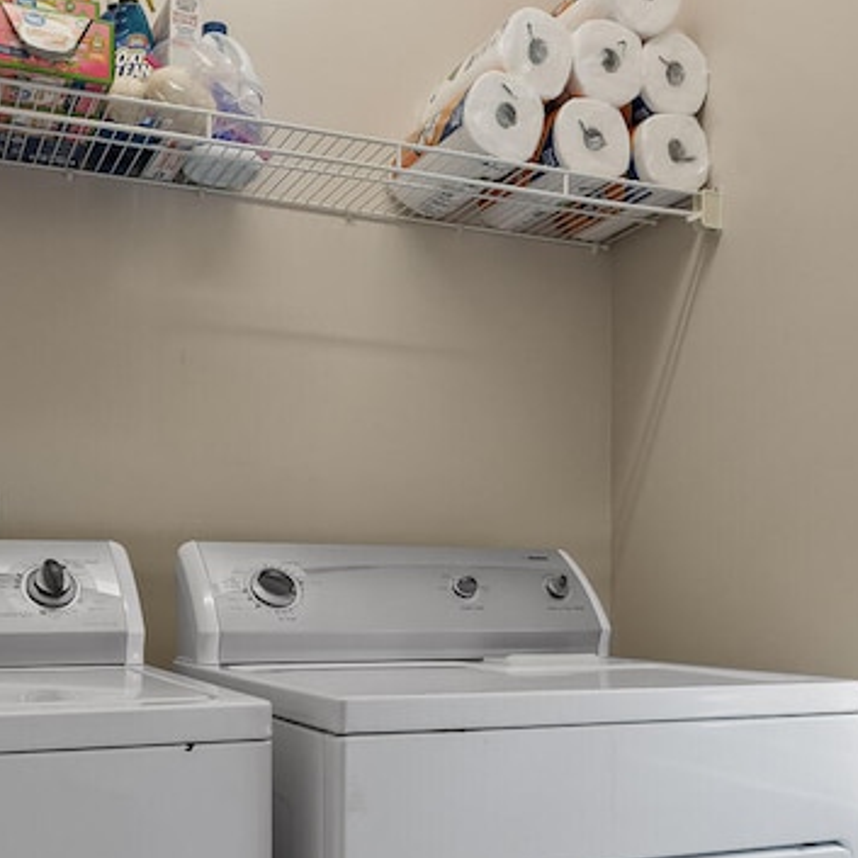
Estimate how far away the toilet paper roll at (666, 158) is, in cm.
202.0
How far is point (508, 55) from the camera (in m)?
1.938
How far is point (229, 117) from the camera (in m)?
1.813
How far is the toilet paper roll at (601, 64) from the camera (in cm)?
199.0
